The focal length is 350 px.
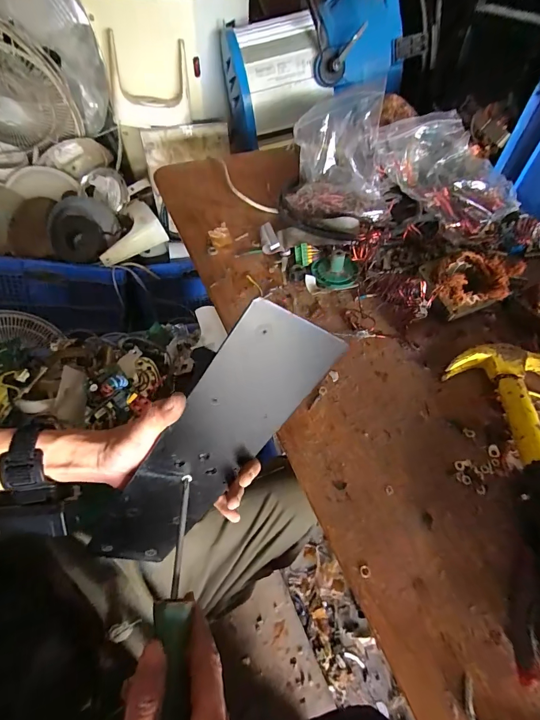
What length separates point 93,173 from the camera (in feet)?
3.450

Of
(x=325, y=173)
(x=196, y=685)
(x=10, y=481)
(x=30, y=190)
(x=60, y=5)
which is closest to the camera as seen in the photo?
(x=196, y=685)

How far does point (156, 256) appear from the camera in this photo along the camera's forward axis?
114.1cm

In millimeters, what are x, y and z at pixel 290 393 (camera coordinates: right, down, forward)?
(15, 26, 265)

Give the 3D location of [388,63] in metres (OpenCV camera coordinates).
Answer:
(0.292, -0.731, 0.860)

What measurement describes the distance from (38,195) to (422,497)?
124.1 cm

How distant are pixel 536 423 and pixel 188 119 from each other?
46.73 inches

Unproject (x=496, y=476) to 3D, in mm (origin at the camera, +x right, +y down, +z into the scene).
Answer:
(217, 112, 335)

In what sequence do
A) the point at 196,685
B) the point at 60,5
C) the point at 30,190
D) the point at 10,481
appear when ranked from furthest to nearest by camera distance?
1. the point at 30,190
2. the point at 60,5
3. the point at 10,481
4. the point at 196,685

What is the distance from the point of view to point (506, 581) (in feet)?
0.937

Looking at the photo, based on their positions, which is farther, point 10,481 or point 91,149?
point 91,149

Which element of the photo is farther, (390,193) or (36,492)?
(390,193)

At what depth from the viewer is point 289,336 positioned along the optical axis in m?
0.235

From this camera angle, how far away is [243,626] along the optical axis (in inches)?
32.47

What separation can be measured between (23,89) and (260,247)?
1.008 metres

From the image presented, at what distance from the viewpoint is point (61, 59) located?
101.1cm

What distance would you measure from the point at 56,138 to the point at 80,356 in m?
0.754

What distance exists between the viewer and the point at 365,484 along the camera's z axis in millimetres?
346

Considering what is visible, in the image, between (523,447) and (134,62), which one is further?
(134,62)

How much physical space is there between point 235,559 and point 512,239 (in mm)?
613

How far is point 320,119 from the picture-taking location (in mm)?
562

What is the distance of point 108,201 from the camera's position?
110.8 centimetres

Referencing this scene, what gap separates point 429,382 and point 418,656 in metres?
0.257
